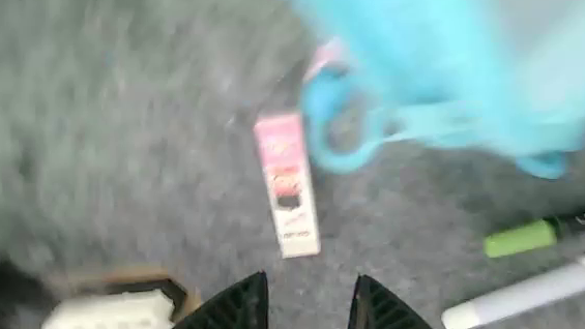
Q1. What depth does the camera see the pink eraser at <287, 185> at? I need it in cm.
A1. 18.0 cm from the camera.

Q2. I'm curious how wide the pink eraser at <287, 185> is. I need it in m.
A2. 0.017 m, roughly.

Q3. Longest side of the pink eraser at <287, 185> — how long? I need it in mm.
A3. Roughly 60 mm at its longest.

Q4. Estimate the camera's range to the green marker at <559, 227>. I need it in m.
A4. Roughly 0.188 m from the viewpoint.

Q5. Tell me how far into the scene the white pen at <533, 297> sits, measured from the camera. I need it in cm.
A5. Approximately 20.1 cm.

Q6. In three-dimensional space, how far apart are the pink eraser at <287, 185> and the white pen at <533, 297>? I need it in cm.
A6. roughly 11.7 cm

